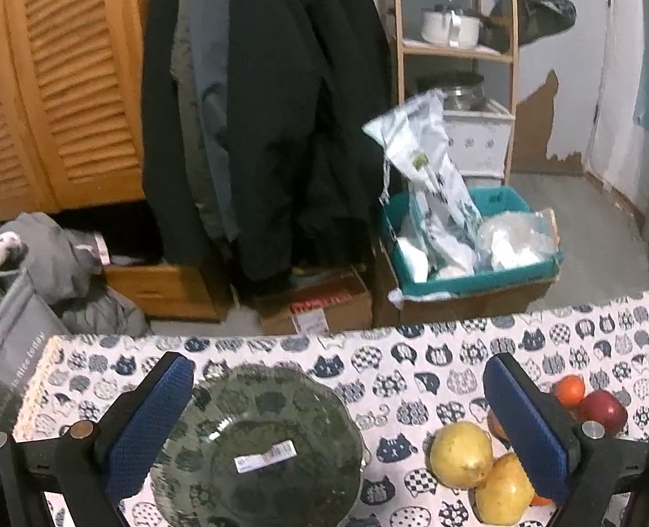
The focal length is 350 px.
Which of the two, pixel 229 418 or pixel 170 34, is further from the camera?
pixel 170 34

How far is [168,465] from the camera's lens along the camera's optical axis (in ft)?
1.138

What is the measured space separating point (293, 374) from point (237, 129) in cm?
37.8

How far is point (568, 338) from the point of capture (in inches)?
17.04

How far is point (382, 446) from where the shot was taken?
1.148ft

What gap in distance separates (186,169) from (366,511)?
0.598m

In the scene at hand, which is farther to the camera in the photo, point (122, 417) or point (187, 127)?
point (187, 127)

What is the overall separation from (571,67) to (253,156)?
1.713 m

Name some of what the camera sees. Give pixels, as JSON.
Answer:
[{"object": "glass bowl", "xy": [256, 464]}]

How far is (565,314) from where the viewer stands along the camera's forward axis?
45.4cm

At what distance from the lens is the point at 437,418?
37.3cm

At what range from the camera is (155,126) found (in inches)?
21.73

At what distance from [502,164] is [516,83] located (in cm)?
21.3

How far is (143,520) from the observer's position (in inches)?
11.67

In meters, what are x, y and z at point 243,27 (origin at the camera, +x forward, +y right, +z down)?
(0.453, -0.131, -0.371)

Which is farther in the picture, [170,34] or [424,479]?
[170,34]

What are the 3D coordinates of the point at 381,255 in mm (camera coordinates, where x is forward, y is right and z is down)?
(730, 120, -17)

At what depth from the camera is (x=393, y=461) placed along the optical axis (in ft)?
1.091
